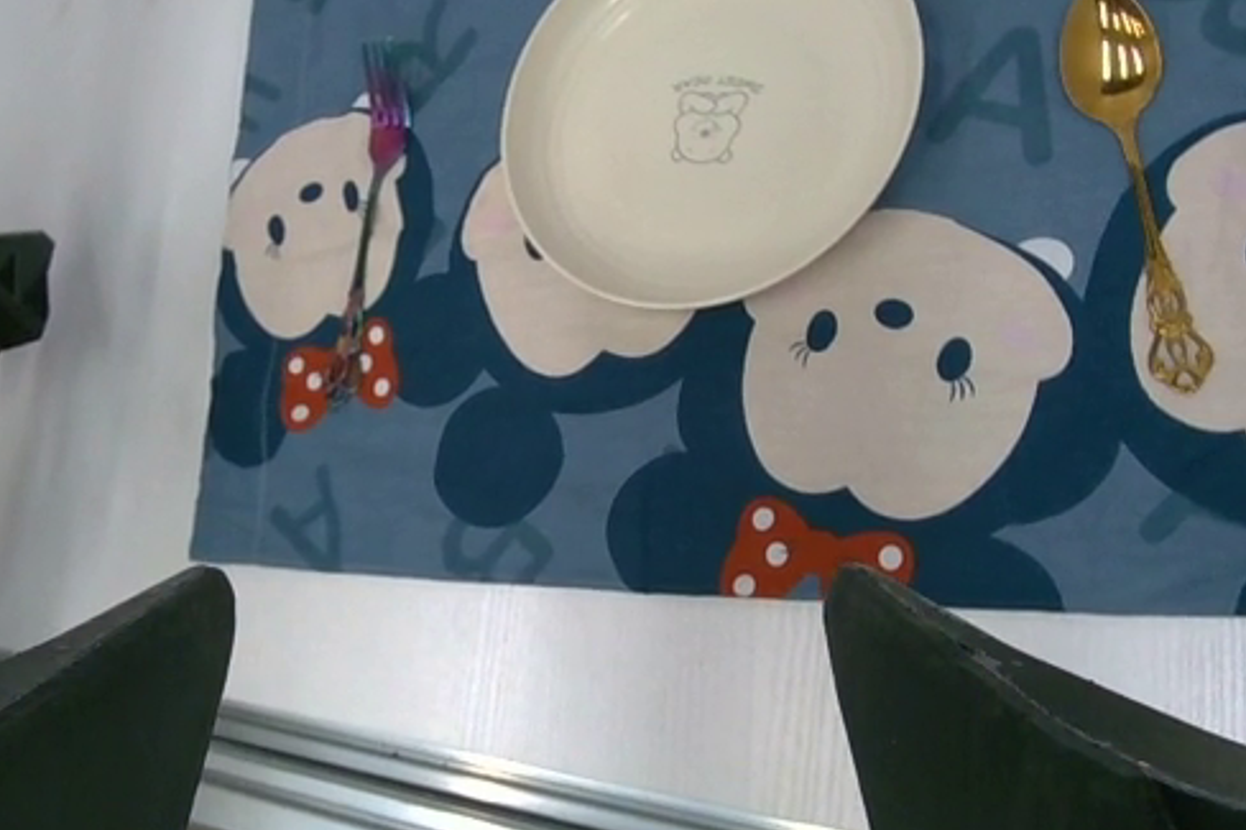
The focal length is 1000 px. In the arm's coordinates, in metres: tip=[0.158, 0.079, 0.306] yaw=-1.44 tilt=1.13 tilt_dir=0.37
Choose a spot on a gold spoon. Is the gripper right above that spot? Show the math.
Gold spoon: pixel (1109, 39)
Spot straight below the gripper: (860, 625)
Offset right in the picture ≈ 0.111 m
Offset up in the picture ≈ 0.225 m
Picture right, in the arm's axes = (cos(yaw), sin(yaw)) = (cos(-1.44), sin(-1.44)) = (0.130, -0.991)
Picture up, in the arm's axes = (-sin(yaw), cos(yaw)) = (0.991, 0.130)
Move = offset right × picture right + offset up × picture up = 0.111 × (0.130, -0.991) + 0.225 × (0.991, 0.130) = (0.237, -0.081) m
Goal = tip + move = (0.158, 0.079) + (0.237, -0.081) = (0.395, -0.002) m
Length of the move = √(0.237² + (-0.081)²) = 0.250 m
Lined up (within 0.02 m)? 0.250 ≥ 0.02, so no
